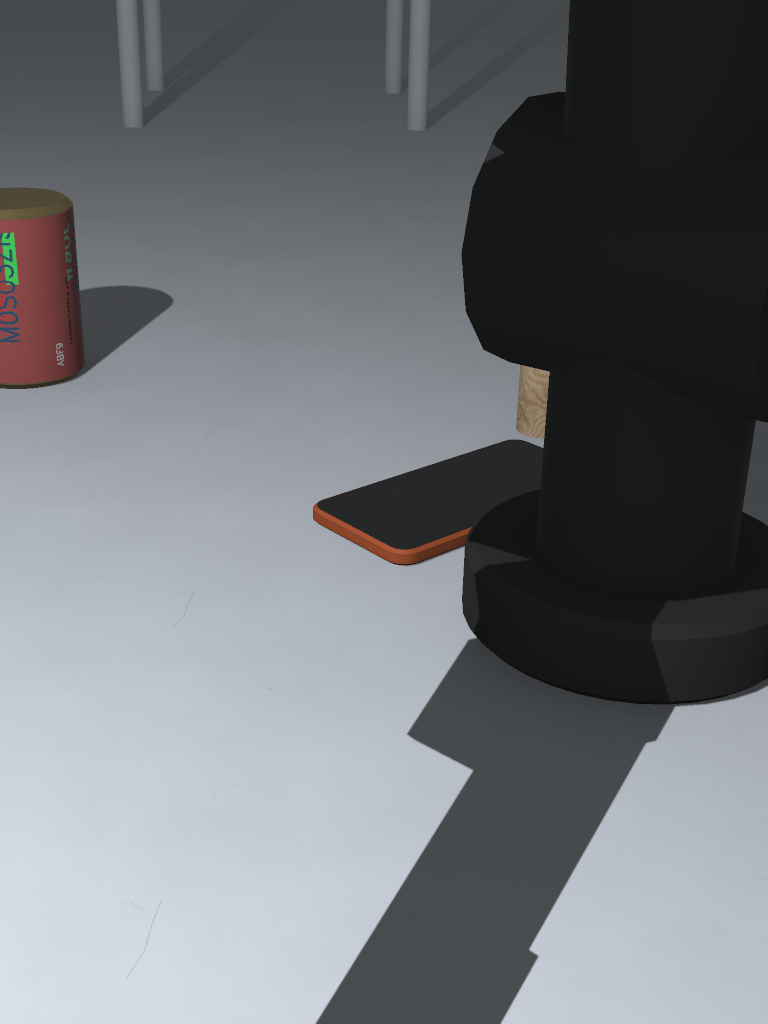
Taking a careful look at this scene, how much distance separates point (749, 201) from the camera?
43.1 cm

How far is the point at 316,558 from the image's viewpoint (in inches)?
24.04

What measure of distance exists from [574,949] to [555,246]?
23.7cm

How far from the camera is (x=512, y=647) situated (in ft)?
1.700

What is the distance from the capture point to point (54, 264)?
2.588 ft

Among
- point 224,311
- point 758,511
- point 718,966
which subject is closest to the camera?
point 718,966

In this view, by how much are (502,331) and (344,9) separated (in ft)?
11.667

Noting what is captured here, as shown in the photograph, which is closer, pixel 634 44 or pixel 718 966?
pixel 718 966

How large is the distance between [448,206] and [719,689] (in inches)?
35.99

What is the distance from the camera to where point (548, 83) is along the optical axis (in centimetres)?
228.9

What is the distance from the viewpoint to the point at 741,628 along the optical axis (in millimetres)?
495

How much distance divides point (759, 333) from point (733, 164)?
0.058 m

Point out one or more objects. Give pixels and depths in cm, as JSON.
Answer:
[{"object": "phone", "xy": [432, 502], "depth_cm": 65.1}]

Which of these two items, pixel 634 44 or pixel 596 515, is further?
pixel 596 515

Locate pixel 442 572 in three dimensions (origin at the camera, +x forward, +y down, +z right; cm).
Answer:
(60.1, 2.8, 2.7)

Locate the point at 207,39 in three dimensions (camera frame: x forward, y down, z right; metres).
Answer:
(2.873, -1.031, -0.385)

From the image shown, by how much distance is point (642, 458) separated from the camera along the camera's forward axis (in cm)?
49.1

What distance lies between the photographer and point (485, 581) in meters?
0.526
